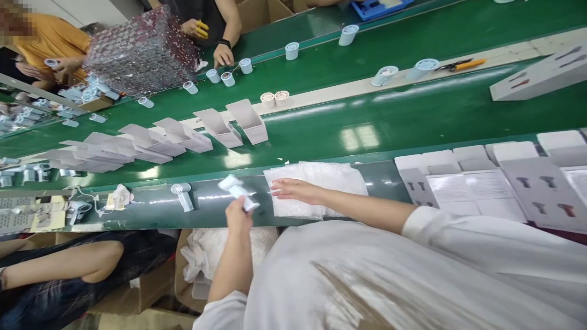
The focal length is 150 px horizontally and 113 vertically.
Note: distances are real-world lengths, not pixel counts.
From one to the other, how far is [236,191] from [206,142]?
329 millimetres

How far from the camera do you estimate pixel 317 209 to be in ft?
1.654

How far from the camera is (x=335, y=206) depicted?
362mm

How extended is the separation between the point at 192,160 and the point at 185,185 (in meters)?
0.244

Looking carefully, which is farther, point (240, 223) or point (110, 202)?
point (110, 202)

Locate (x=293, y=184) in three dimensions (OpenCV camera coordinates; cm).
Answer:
(-0.2, 6.6, 38.7)

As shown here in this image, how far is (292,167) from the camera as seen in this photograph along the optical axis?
52.6 centimetres

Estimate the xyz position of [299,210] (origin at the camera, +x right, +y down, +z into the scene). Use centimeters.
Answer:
(1.6, 19.3, 49.4)

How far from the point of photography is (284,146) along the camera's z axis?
59.4cm

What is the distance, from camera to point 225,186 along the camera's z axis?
39.4 centimetres

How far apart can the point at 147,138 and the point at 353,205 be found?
0.677 m

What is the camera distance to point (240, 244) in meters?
0.321

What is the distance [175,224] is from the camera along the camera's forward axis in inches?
21.27

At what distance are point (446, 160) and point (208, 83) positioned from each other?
1040 mm

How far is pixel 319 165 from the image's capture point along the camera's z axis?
0.528 m

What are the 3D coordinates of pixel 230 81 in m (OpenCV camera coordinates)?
(-0.290, -0.523, 0.634)

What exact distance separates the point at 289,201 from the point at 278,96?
20.99 inches

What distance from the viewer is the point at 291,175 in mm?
512

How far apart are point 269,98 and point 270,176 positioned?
41.7 centimetres
